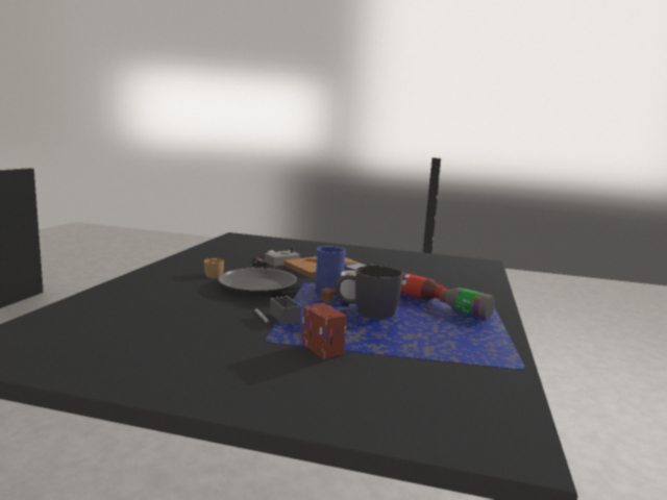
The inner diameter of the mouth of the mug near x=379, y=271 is 9.4 centimetres.
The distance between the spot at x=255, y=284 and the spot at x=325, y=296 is 18.3 centimetres.
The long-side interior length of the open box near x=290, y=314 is 6.1 centimetres.
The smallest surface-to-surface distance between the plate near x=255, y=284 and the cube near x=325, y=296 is 7.3 centimetres.
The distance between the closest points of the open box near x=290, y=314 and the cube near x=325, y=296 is 10.6 centimetres.
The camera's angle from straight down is 77 degrees.
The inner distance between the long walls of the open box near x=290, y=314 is 3.4 centimetres.
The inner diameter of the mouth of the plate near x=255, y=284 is 17.3 centimetres.
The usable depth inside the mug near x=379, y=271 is 8.4 centimetres.
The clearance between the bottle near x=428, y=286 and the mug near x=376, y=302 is 8.5 centimetres.
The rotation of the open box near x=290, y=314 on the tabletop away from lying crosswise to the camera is 61 degrees.
